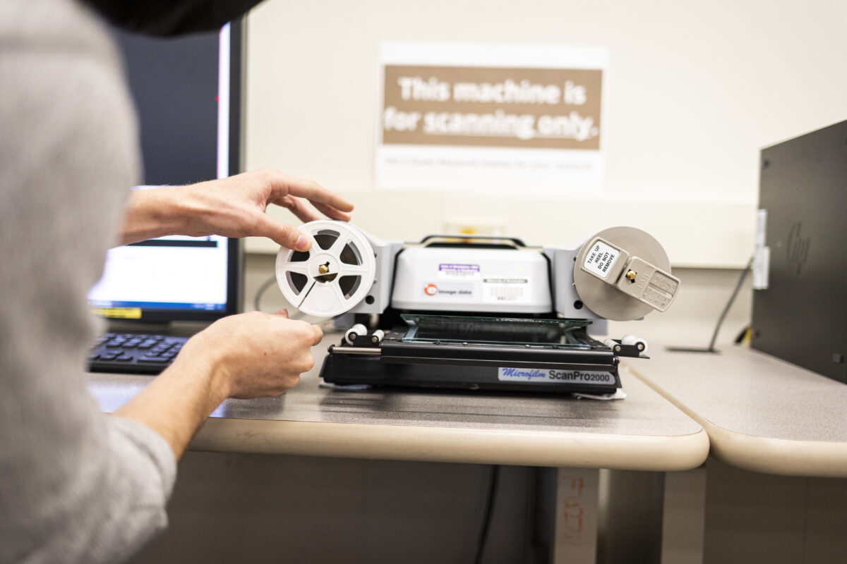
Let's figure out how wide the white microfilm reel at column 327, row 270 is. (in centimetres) roughly 9.0 centimetres
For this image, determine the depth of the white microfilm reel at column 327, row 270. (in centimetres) It's 54.5 centimetres away.
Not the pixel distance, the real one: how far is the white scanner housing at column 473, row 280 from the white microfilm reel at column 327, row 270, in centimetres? Somewhere around 13.6 centimetres.
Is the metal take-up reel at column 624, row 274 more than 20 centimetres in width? no
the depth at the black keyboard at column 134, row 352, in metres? About 0.656 metres.
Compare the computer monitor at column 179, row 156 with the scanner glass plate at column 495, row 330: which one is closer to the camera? The scanner glass plate, by the look of it.
